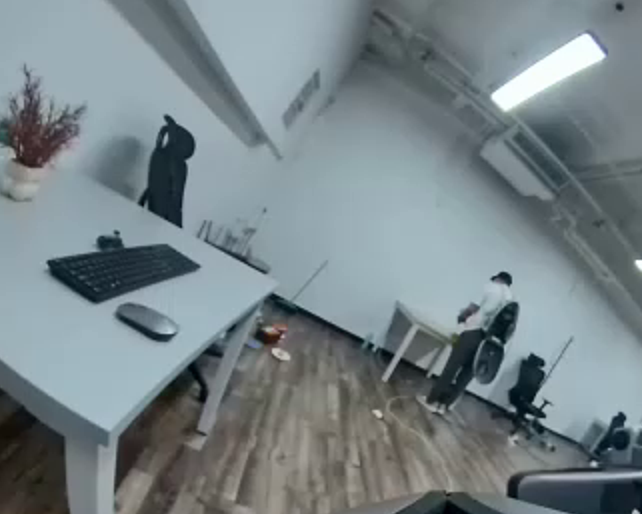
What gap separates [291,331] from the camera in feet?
10.44

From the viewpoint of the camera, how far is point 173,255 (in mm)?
869

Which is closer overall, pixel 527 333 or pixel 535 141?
pixel 535 141

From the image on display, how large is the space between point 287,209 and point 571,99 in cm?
318.9

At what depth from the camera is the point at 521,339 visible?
11.996 ft

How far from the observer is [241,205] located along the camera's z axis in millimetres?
3557

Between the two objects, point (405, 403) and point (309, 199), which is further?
point (309, 199)

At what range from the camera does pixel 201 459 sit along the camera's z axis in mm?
1122

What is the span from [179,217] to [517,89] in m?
2.51

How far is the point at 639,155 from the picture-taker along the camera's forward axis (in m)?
1.99

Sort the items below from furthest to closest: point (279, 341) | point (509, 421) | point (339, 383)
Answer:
point (509, 421)
point (279, 341)
point (339, 383)

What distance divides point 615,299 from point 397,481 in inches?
195.52

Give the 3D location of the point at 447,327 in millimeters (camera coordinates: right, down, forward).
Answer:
(1651, 898, 3744)

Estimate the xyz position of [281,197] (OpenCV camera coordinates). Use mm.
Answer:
(-467, -692, 3793)

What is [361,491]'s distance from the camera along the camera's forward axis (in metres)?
1.24

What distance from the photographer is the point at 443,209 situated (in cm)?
369.8

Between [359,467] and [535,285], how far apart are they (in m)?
3.72

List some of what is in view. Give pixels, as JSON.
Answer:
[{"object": "potted plant", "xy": [33, 137]}, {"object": "mouse", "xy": [145, 319]}]
